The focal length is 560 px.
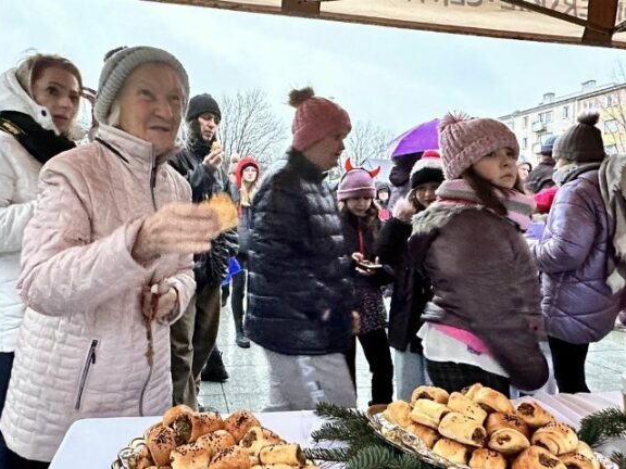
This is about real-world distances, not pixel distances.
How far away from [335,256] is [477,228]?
0.55 meters

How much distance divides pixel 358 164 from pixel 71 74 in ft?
4.52

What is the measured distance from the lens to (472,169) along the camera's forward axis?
6.20 ft

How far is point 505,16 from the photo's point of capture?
2.20 meters

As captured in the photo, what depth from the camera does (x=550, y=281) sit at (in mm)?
2705

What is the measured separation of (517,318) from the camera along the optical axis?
175cm

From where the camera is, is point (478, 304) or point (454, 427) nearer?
point (454, 427)

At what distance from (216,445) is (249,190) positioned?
6.91 ft

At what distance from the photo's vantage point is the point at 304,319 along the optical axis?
6.76ft

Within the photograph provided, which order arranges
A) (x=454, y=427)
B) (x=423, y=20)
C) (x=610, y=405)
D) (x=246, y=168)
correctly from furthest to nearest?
(x=246, y=168), (x=423, y=20), (x=610, y=405), (x=454, y=427)

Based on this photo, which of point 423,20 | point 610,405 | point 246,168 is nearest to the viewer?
point 610,405

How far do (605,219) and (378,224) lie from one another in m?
1.04

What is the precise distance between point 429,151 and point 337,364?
1.12 meters

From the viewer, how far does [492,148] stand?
189 cm

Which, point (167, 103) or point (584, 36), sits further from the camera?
point (584, 36)

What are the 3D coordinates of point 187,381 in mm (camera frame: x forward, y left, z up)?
(2506, 566, -663)

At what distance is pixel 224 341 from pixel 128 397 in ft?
11.1

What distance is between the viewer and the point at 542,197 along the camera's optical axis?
3220mm

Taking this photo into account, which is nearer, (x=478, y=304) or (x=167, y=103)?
(x=167, y=103)

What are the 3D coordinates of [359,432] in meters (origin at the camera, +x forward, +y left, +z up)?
(1.05, -0.09, -0.37)

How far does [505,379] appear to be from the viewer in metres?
1.78

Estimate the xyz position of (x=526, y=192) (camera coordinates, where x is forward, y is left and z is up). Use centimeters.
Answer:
(206, -77, 15)

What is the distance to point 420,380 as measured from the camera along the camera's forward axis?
2.48 m
